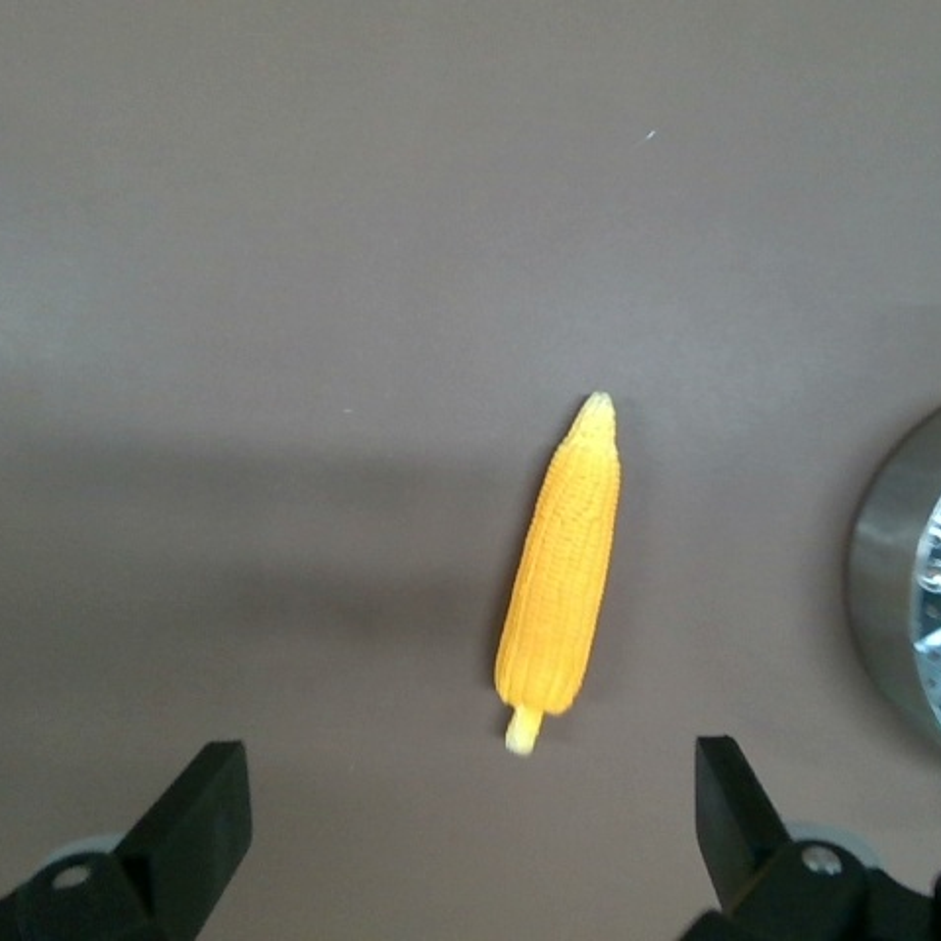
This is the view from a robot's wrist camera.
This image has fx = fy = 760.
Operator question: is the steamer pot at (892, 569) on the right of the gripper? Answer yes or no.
yes
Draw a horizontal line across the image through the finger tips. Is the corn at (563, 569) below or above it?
above
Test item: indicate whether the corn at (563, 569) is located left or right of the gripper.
right
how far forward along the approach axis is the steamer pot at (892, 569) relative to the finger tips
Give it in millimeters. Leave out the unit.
218
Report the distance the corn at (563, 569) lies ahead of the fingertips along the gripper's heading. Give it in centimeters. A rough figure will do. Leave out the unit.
23
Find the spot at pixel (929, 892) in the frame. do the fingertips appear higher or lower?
higher
